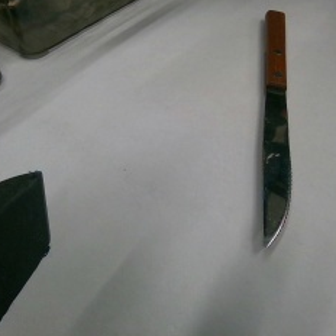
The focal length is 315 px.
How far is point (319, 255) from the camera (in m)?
0.135
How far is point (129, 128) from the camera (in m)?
0.171
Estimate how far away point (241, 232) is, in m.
0.139
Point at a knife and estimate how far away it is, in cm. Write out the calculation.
Position in the image: (274, 126)
Edge pixels: (264, 129), (287, 129)
Apparent size = 287 - 264 = 23 px
Real size ~ 1.3 cm
Distance from the camera = focal length * real size / apparent size = 315 * 1.3 / 23 = 17.8 cm
